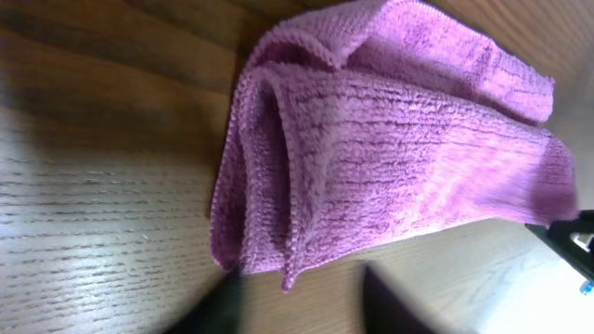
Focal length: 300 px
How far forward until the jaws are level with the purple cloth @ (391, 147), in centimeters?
4.3cm.
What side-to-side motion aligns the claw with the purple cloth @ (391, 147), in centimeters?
3.8cm right.
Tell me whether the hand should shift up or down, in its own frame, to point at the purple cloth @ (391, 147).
Up.
